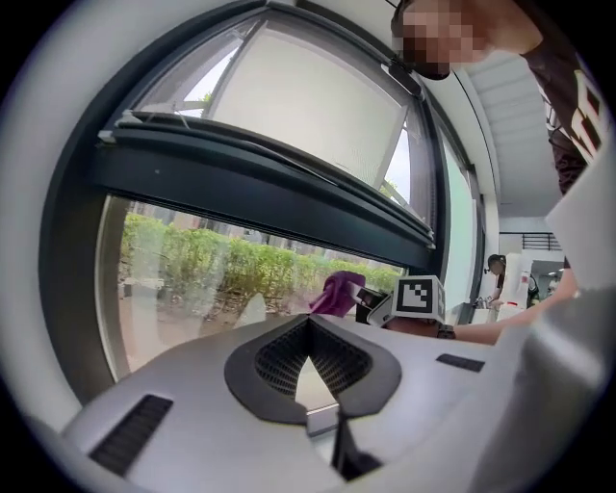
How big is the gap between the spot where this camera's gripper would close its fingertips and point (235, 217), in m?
0.150

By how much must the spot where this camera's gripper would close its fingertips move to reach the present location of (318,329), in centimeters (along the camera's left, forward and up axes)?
(0.1, -1.9, -0.5)

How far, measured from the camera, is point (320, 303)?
324 millimetres

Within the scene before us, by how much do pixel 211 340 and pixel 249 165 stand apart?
0.606 feet

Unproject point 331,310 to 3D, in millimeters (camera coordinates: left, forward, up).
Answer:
(-56, 315, -152)

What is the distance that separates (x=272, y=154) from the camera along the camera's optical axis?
6.59 inches

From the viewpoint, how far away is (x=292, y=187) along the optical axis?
0.645 feet

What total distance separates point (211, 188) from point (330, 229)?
0.596 feet

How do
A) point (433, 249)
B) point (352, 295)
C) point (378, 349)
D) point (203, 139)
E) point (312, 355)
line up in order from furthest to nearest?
point (433, 249), point (352, 295), point (203, 139), point (312, 355), point (378, 349)

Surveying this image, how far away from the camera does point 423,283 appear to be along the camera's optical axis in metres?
0.180

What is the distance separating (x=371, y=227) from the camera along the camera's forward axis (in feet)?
0.876

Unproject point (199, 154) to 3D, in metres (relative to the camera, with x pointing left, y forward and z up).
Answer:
(0.135, 0.140, 0.113)

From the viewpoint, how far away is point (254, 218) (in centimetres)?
18.4

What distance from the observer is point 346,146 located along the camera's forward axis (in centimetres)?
49.2

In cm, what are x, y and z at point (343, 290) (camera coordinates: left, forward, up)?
(-8.0, 31.1, -10.2)

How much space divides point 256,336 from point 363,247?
239 mm

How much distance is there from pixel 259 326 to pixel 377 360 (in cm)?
7.0

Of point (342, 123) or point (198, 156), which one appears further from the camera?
point (342, 123)

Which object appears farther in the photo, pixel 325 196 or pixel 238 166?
pixel 325 196

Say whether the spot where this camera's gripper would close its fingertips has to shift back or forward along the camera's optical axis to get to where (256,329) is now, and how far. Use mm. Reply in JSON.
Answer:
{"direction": "back", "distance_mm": 30}

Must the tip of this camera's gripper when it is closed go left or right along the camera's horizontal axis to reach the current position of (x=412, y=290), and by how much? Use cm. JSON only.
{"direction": "right", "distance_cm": 15.2}

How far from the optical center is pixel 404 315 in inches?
7.03

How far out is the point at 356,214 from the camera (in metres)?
0.248

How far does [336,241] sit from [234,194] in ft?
0.550

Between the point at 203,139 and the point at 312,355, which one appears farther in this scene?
the point at 203,139

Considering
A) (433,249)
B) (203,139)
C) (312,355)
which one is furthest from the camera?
(433,249)

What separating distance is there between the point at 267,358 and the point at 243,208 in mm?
168
